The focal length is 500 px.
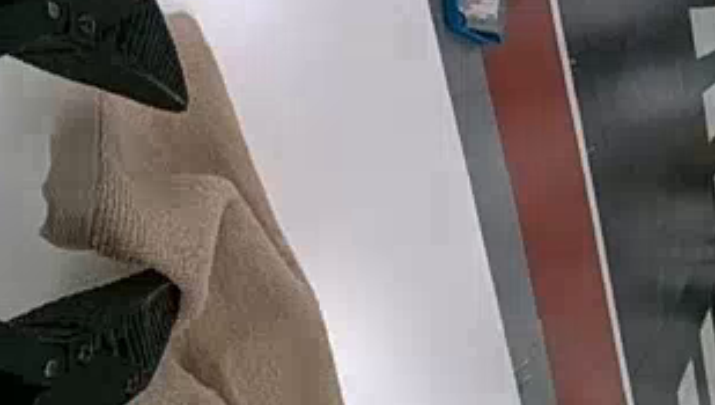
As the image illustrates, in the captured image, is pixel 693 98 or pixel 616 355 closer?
pixel 616 355

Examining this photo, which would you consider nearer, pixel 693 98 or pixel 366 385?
pixel 366 385

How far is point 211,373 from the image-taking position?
289 millimetres

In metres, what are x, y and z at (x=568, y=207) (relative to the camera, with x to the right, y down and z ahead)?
(1.109, 0.024, 2.620)

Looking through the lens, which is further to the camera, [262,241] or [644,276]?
[644,276]

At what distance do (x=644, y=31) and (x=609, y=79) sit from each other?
1139 millimetres

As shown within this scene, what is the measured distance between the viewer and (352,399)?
373 millimetres

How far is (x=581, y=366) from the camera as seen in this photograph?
261.7 centimetres

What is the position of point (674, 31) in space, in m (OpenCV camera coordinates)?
(3.060, -1.655, 4.703)

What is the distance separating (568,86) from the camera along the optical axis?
2.736 meters

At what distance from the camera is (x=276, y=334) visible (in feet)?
1.003

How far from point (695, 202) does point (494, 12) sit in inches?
160.60

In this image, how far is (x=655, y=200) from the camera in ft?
12.592

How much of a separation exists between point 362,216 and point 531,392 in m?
2.118

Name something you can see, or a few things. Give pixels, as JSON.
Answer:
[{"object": "brown towel", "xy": [188, 190]}]

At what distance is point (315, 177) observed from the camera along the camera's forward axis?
36.4 cm

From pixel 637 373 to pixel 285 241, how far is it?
3641 mm

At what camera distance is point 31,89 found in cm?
24.7
